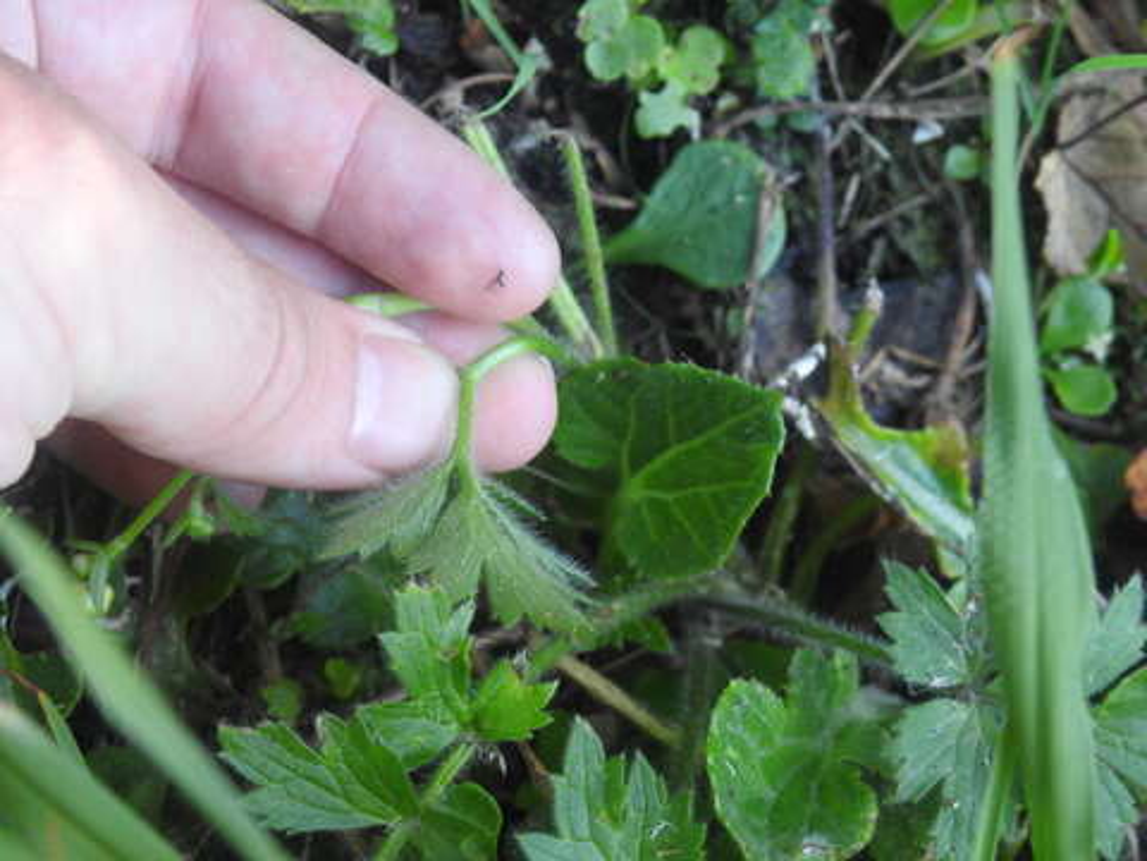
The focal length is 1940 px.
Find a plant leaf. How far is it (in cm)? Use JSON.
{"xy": [672, 458], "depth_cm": 27.0}
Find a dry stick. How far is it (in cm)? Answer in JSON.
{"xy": [863, 111], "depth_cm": 31.8}
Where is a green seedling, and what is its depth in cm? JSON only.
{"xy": [1078, 345], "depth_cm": 31.6}
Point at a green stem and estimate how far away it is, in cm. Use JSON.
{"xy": [562, 288], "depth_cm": 28.0}
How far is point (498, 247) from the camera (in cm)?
26.4
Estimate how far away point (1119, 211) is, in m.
0.321
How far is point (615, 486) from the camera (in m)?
0.287
